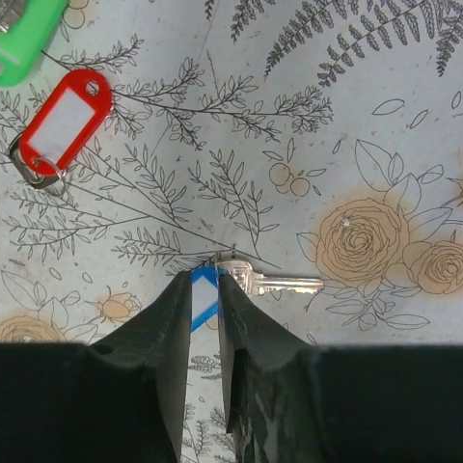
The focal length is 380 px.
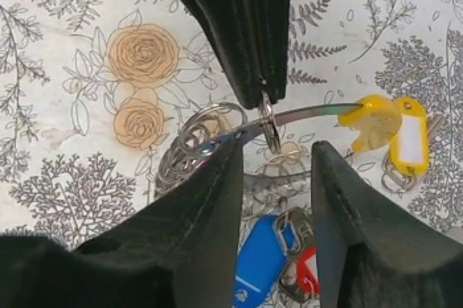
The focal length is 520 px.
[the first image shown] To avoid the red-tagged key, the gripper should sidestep right.
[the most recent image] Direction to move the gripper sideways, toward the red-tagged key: right.
